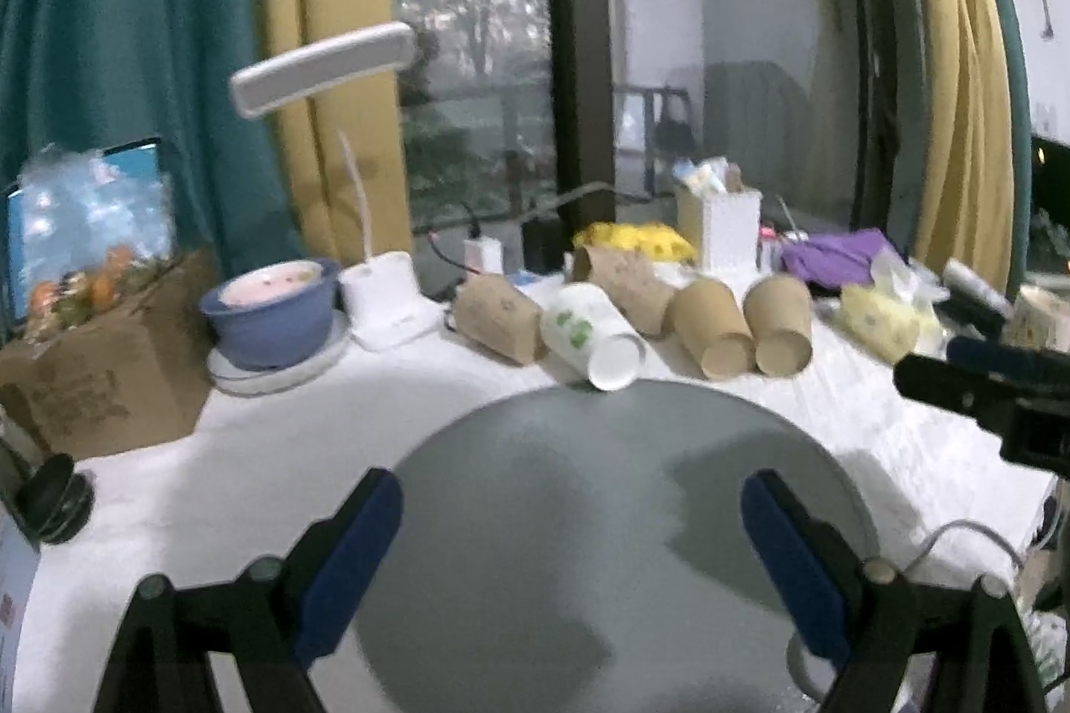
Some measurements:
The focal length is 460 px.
[request] Give me the depth of the grey round tray.
[reply] Approximately 7.7 inches
[request] Is the white paper cup near x=585, y=330 more than 3 inches in width? Reply YES or NO.
[reply] NO
[request] Given the white basket and the tan paper cup near x=776, y=306, return the one closer to the camera.
[reply] The tan paper cup
[request] How much does the white paper cup near x=585, y=330 measure along its longest side?
[reply] Approximately 3.8 inches
[request] Can you tell how far the brown cup near x=705, y=312 is from the camera?
[reply] Approximately 15.0 inches
